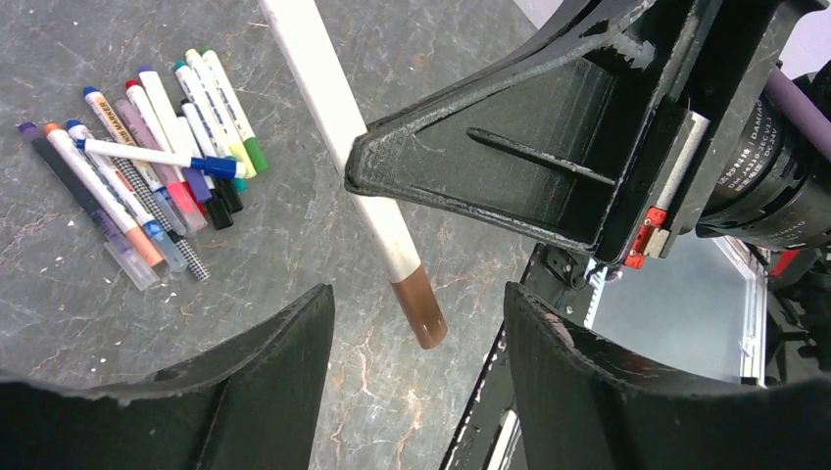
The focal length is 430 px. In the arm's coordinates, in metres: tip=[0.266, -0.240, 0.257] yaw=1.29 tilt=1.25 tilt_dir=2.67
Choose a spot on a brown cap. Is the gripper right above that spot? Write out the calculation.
Brown cap: pixel (414, 289)
Going straight down, the gripper lands at: (416, 289)
Gap right in the picture ≈ -0.006 m
Gap up in the picture ≈ -0.003 m
Picture right, in the arm's axes = (cos(yaw), sin(yaw)) = (cos(1.29), sin(1.29)) = (0.277, 0.961)
Picture up, in the arm's axes = (-sin(yaw), cos(yaw)) = (-0.961, 0.277)
Move = gap right × picture right + gap up × picture up = -0.006 × (0.277, 0.961) + (-0.003) × (-0.961, 0.277) = (0.001, -0.007) m
New position = tip + move = (0.266, -0.240) + (0.001, -0.007) = (0.267, -0.247) m
Length of the move = √(0.001² + (-0.007)²) = 0.007 m
Lined up (within 0.02 m)? 0.007 < 0.02, so yes
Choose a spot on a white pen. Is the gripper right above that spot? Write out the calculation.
White pen: pixel (59, 137)
Going straight down, the gripper lands at: (416, 289)
Gap right in the picture ≈ -0.165 m
Gap up in the picture ≈ 0.135 m
Picture right, in the arm's axes = (cos(yaw), sin(yaw)) = (cos(1.29), sin(1.29)) = (0.277, 0.961)
Picture up, in the arm's axes = (-sin(yaw), cos(yaw)) = (-0.961, 0.277)
Move = gap right × picture right + gap up × picture up = -0.165 × (0.277, 0.961) + 0.135 × (-0.961, 0.277) = (-0.175, -0.121) m
New position = tip + move = (0.266, -0.240) + (-0.175, -0.121) = (0.091, -0.361) m
Length of the move = √((-0.175)² + (-0.121)²) = 0.213 m
Lined up (within 0.02 m)? 0.213 ≥ 0.02, so no
